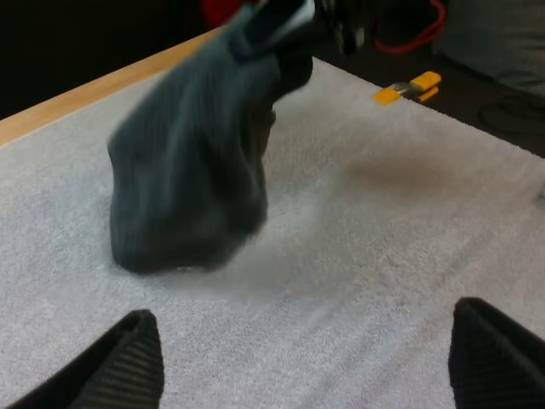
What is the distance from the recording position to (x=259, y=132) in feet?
1.372

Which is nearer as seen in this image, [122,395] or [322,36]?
[122,395]

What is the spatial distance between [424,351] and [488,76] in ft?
2.707

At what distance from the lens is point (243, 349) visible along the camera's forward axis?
0.442 metres

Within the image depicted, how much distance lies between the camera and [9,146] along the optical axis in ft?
2.020

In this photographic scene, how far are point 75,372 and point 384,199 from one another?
0.528 meters

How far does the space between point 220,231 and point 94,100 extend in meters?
0.355

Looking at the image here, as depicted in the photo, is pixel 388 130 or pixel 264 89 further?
pixel 388 130

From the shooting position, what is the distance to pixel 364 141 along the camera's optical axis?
66.0 centimetres

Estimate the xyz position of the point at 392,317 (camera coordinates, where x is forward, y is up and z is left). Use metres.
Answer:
(0.471, -0.094, -0.098)

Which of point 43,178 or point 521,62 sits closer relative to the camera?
point 43,178

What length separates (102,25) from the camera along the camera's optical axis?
3.708 ft

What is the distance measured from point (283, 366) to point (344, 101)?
0.419 m

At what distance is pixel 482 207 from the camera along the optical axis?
1.901 feet

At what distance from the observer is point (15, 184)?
57.0cm

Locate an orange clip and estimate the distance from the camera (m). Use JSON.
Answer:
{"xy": [409, 84], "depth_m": 0.799}

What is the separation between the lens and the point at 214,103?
385 mm

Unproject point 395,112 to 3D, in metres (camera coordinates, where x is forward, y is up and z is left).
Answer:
(0.715, 0.139, -0.154)
